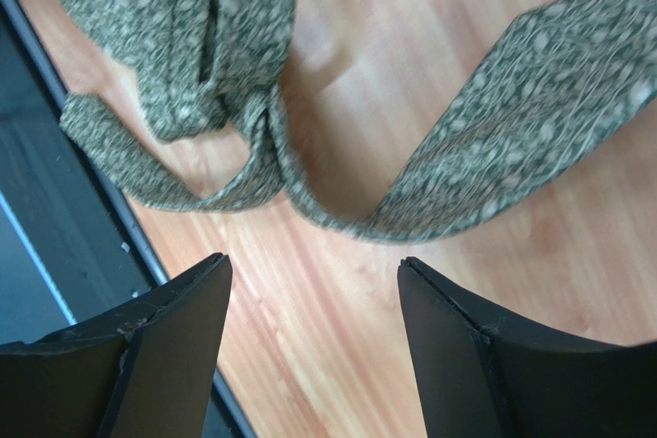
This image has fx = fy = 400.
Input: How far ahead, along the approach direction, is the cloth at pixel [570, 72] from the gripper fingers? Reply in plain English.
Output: That'd be 58 mm.
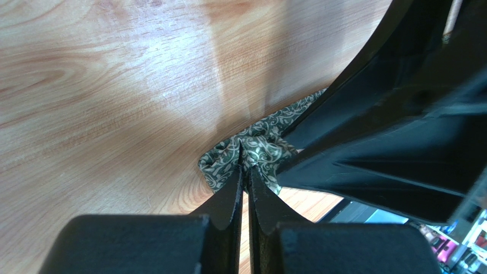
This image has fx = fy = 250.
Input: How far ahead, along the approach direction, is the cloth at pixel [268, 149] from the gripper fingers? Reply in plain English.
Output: That'd be 6 mm.
